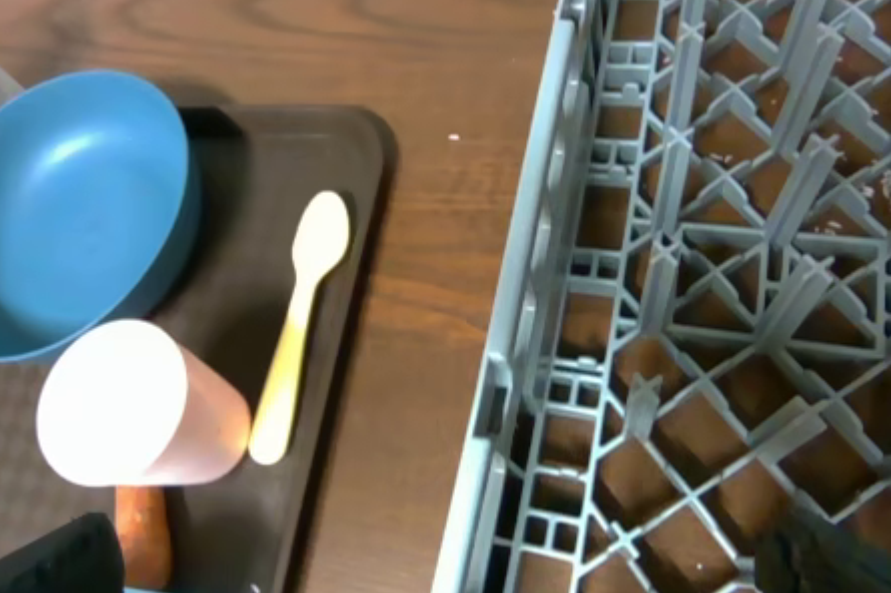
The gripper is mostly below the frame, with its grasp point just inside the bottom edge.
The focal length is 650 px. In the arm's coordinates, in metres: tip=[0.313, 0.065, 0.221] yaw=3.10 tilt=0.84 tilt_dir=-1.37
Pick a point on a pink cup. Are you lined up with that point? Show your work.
Pink cup: at (143, 421)
Going straight down, the gripper lands at: (552, 584)
Gap right in the image ~ -0.167 m
Gap up in the image ~ 0.064 m
Image right, in the arm's axes = (cos(yaw), sin(yaw)) = (cos(3.10), sin(3.10)) = (-0.999, 0.042)
Image up, in the arm's axes = (-sin(yaw), cos(yaw)) = (-0.042, -0.999)
Move = gap right * image right + gap up * image up = -0.167 * (-0.999, 0.042) + 0.064 * (-0.042, -0.999) = (0.164, -0.071) m
Goal = tip + move = (0.313, 0.065) + (0.164, -0.071) = (0.477, -0.006) m
Distance to move = sqrt(0.164**2 + (-0.071)**2) = 0.179 m
Lined up (within 0.02 m)? 0.179 >= 0.02, so no
